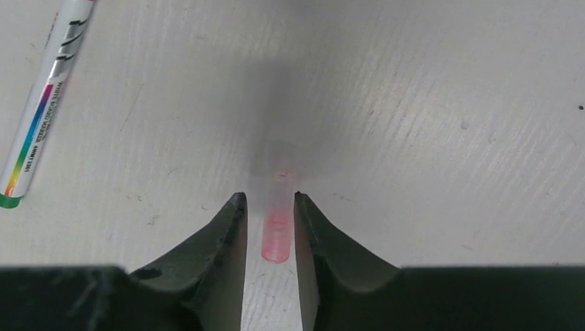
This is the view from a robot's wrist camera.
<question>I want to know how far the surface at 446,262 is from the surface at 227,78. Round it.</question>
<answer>12 cm or so.</answer>
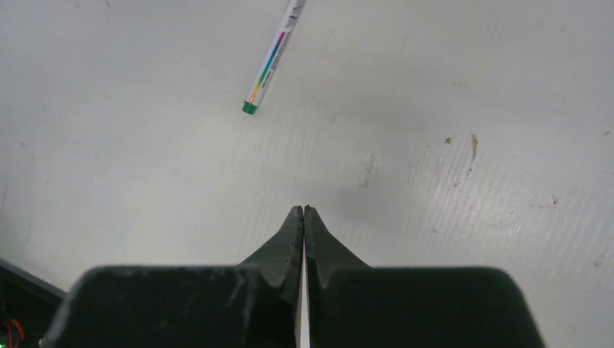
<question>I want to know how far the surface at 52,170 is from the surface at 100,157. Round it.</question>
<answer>6 cm or so.</answer>
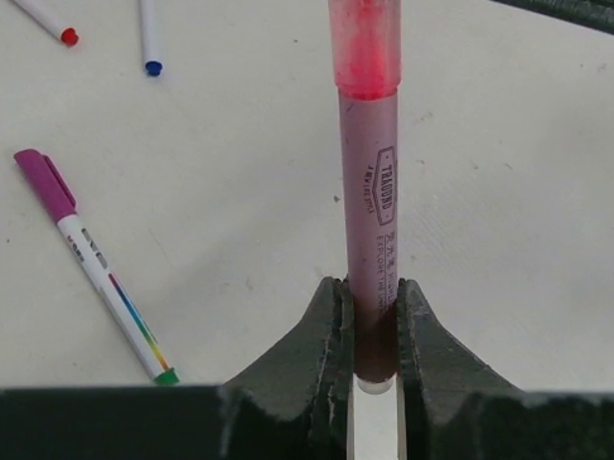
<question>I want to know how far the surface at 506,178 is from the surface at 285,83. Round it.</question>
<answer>17 cm or so.</answer>
